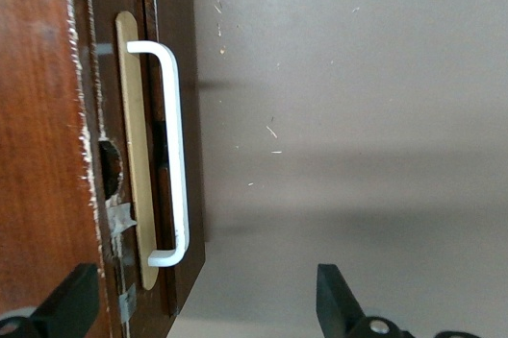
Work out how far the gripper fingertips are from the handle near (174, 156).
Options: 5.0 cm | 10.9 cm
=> 10.9 cm
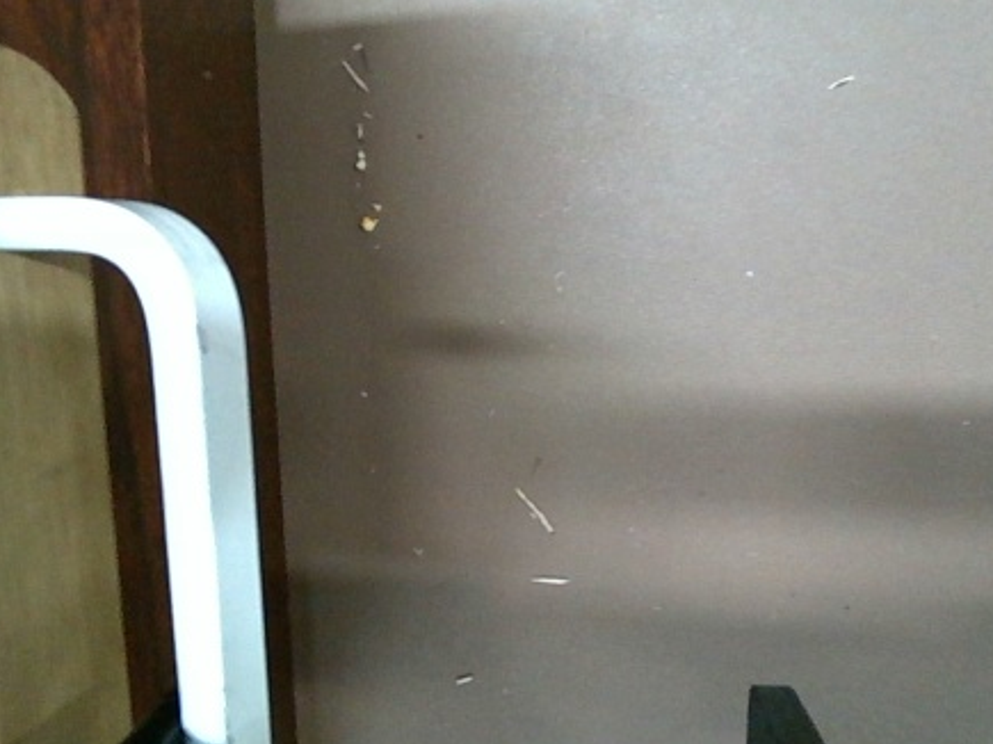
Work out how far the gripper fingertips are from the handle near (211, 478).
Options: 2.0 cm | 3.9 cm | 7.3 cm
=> 7.3 cm
